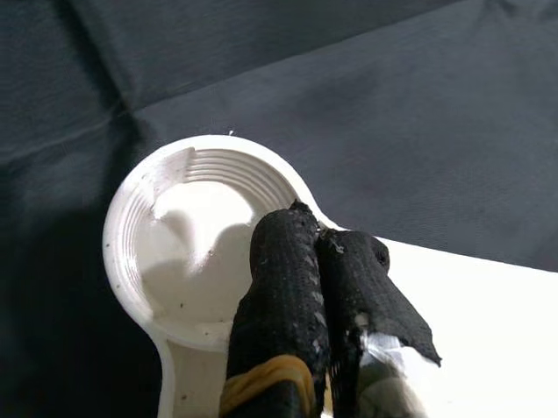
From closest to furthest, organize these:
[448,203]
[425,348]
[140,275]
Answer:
[425,348] < [140,275] < [448,203]

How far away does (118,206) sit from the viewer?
0.397ft

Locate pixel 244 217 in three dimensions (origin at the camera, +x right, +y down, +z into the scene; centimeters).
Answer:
(-1.4, 0.4, 14.0)

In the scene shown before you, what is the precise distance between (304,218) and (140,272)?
0.226ft

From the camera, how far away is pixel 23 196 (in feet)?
0.55

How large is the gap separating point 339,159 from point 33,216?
0.16 m

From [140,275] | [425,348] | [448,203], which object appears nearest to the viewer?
[425,348]

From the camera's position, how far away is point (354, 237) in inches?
3.34

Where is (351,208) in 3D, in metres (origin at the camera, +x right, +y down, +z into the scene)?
(0.040, 0.000, 0.199)

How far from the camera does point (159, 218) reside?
0.452ft

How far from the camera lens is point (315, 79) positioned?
21.2cm

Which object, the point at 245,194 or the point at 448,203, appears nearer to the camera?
the point at 245,194

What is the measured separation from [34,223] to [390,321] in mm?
169

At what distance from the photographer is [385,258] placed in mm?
86

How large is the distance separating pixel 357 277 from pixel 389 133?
16.1 centimetres

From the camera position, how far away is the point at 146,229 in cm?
13.3

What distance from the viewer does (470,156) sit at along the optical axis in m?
0.21

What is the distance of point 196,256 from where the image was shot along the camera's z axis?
5.43 inches

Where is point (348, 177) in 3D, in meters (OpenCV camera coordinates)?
(0.039, -0.018, 0.203)

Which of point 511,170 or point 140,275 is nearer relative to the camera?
point 140,275

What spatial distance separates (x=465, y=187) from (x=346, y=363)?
18.1cm

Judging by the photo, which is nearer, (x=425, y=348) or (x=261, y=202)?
(x=425, y=348)

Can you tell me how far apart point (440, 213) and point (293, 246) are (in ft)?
0.51
